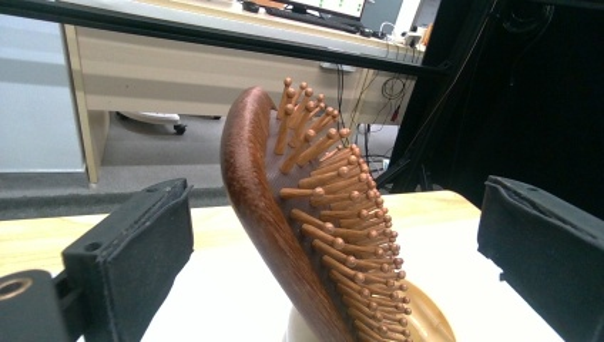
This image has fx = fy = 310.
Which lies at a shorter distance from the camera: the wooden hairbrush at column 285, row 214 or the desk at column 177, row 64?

the wooden hairbrush

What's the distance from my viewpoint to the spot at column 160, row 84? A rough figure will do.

46 inches

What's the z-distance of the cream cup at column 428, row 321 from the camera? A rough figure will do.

7 inches

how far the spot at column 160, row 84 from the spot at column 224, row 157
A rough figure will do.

49 inches

